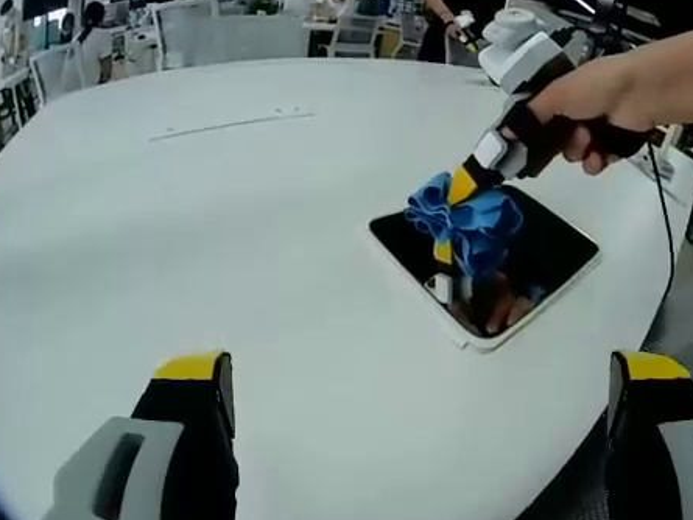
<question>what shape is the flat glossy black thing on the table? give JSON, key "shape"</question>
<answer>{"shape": "rectangle with rounded corners"}</answer>
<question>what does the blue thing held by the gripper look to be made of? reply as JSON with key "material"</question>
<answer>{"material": "fabric"}</answer>
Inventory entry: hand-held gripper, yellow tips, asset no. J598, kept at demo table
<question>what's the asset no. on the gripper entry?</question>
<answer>The gripper's asset number is J598.</answer>
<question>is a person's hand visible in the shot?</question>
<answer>Yes, at the upper right.</answer>
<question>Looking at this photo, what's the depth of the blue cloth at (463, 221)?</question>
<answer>I'd say 29.8 cm.</answer>
